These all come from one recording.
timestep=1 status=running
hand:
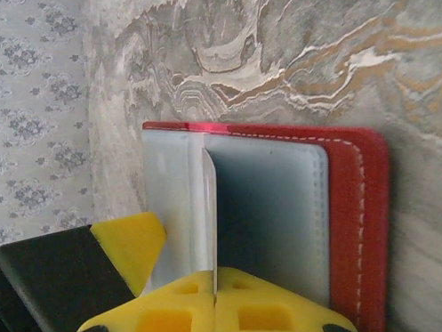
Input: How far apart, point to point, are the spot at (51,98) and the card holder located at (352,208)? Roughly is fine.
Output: around 60 cm
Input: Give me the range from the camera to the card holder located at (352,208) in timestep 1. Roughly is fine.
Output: around 7 cm
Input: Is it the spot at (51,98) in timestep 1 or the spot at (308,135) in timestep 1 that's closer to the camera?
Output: the spot at (308,135) in timestep 1
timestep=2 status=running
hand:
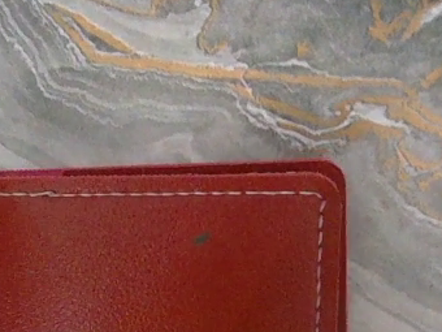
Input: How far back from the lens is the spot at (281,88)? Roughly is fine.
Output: around 10 cm
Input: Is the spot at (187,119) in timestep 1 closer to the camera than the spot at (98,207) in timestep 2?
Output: no
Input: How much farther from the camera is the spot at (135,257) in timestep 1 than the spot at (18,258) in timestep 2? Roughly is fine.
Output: 5 cm
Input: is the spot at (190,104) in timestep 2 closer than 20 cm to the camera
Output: yes
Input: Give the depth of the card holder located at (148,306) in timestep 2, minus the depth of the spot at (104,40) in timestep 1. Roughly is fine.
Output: -26 cm
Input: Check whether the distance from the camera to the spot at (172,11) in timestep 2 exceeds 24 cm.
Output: no
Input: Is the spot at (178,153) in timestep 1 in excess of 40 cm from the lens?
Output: no
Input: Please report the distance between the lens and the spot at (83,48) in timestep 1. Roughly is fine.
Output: around 54 cm
